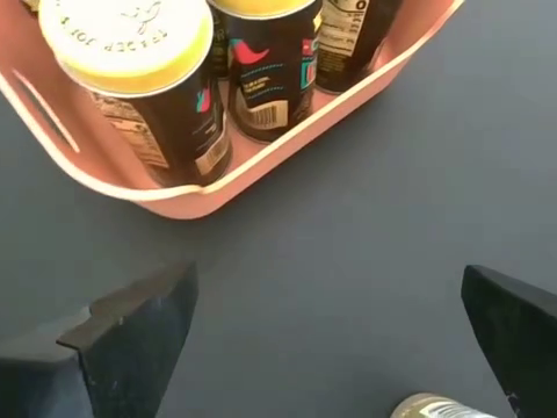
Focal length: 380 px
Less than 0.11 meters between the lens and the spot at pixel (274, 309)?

No.

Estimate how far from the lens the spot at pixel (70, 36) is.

About 0.112 meters.

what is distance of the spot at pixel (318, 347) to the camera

About 0.190 meters.

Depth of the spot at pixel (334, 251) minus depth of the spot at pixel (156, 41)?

About 0.094 meters.

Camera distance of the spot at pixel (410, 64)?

About 0.249 meters.

